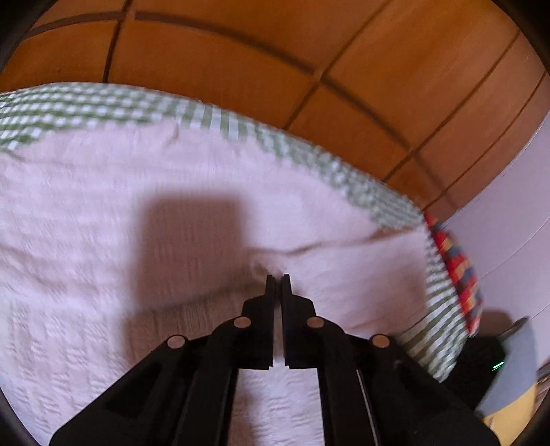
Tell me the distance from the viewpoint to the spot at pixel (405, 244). around 25.1 centimetres
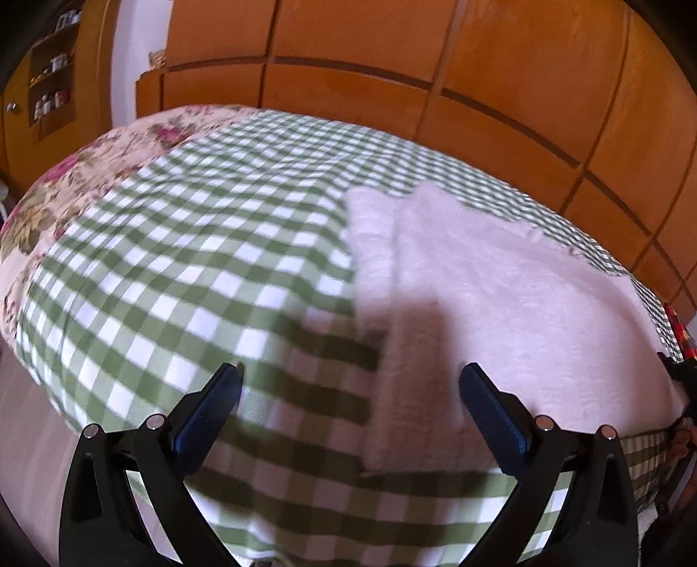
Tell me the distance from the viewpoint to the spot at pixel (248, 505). around 7.7 centimetres
